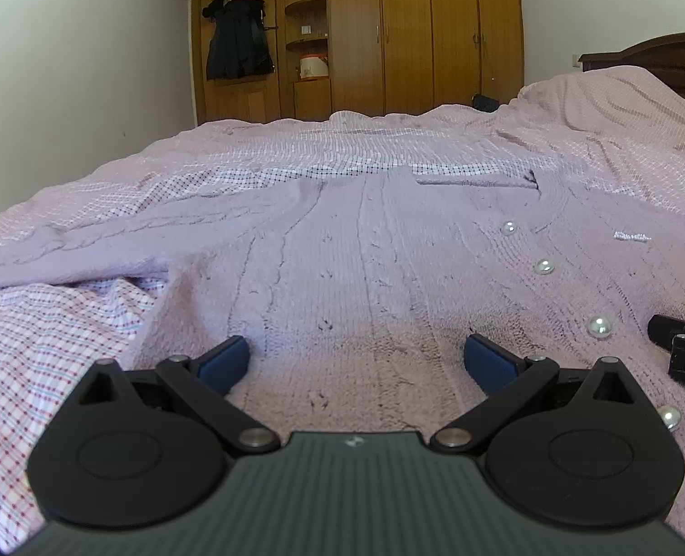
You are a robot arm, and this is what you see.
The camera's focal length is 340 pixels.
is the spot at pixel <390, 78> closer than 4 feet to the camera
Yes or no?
No.
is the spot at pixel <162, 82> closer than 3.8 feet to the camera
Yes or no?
No.
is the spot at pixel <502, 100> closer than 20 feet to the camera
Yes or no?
Yes.
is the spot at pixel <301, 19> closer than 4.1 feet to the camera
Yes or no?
No.
